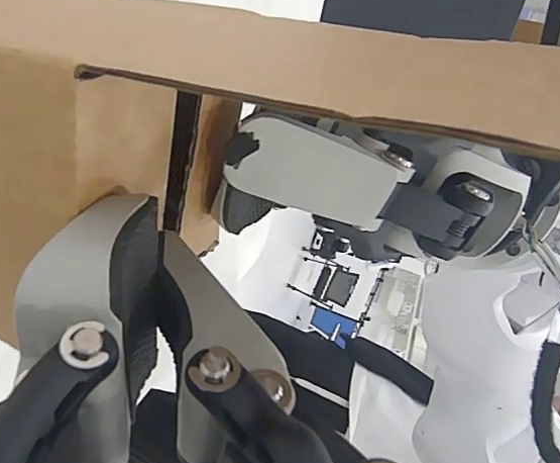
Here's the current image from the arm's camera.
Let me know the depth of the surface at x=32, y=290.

8.6 centimetres

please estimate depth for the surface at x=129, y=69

8.0 centimetres

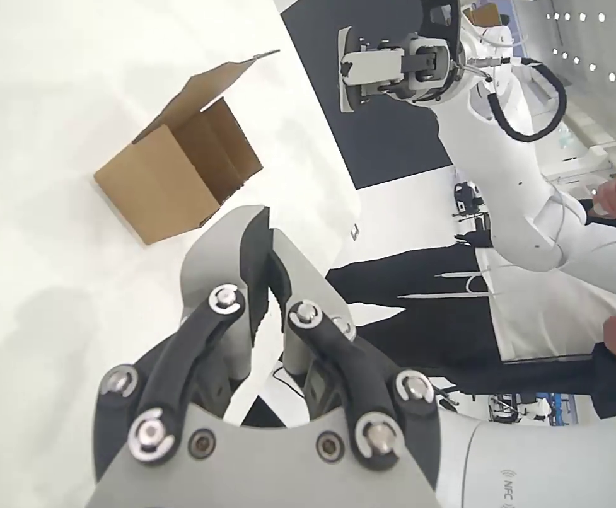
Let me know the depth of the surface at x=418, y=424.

7.2 centimetres

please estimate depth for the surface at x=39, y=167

20.8 centimetres

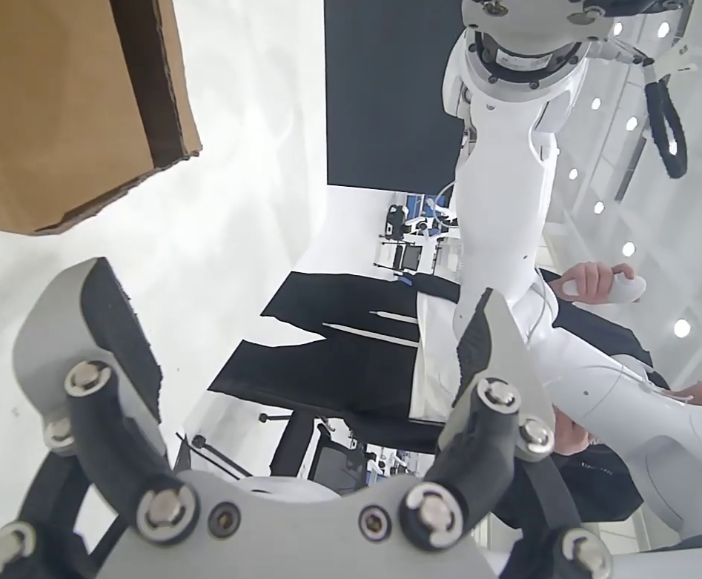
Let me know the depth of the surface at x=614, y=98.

626.1 centimetres

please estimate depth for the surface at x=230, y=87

28.1 centimetres

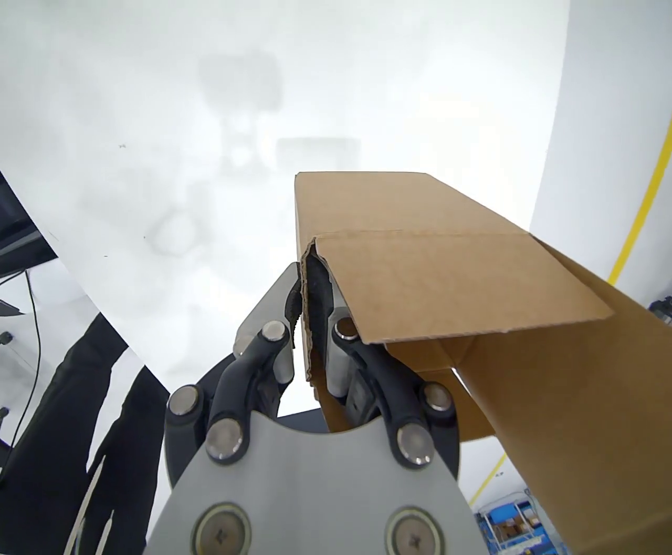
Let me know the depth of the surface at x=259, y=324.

9.5 centimetres

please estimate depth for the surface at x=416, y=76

22.9 centimetres

